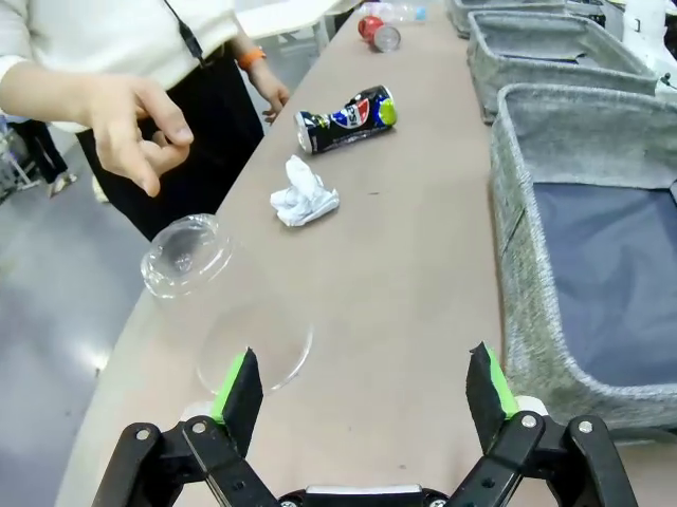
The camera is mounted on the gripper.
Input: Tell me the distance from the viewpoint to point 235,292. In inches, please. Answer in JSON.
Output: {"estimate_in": 12.6}
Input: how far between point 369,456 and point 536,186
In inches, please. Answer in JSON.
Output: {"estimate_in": 10.7}
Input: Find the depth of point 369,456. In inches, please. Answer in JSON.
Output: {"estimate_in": 8.3}
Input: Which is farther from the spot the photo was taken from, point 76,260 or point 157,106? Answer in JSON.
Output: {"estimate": "point 76,260"}
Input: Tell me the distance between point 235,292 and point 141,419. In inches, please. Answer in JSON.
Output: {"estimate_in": 5.3}
